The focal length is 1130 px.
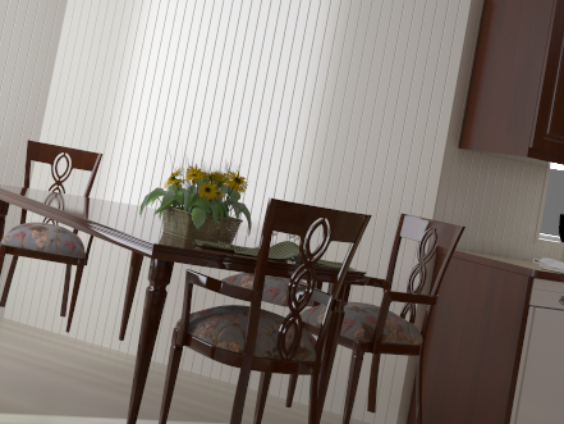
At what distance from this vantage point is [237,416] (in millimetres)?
3111

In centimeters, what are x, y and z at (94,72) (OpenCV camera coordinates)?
(-98, -73, 585)

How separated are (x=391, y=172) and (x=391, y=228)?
253 mm

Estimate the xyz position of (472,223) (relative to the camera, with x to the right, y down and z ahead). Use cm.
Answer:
(86, 5, 516)

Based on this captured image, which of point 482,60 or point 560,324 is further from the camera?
point 482,60

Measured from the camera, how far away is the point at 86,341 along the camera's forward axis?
5781 mm

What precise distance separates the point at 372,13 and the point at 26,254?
1.90 metres

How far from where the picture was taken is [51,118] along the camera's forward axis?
5.95 m

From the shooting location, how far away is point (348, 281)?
347 cm

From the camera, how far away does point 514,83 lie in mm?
4805

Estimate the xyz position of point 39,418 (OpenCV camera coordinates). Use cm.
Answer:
(-87, 73, 414)

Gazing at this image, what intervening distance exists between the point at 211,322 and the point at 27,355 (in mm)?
2169

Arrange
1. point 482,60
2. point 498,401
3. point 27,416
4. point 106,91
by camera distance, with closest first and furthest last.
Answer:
point 27,416, point 498,401, point 482,60, point 106,91

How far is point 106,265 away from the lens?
18.9 feet

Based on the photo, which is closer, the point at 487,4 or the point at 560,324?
the point at 560,324

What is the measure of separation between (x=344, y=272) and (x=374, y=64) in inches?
84.2

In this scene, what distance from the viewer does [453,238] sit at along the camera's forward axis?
4.07 m

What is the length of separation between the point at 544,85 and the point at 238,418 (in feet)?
7.37

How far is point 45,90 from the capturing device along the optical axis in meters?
5.96

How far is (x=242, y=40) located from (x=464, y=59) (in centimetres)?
113

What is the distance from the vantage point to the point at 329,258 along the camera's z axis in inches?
206

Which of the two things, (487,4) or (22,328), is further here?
(22,328)

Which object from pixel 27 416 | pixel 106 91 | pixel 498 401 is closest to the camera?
pixel 27 416
